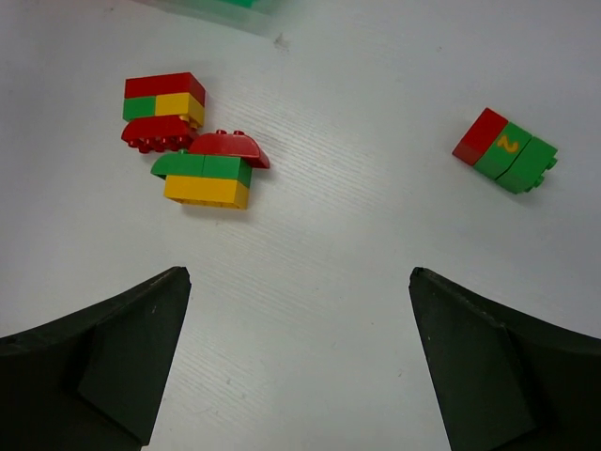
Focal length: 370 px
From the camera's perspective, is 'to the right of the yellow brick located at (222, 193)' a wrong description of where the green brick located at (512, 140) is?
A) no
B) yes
A)
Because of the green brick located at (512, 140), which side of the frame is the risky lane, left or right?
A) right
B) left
A)
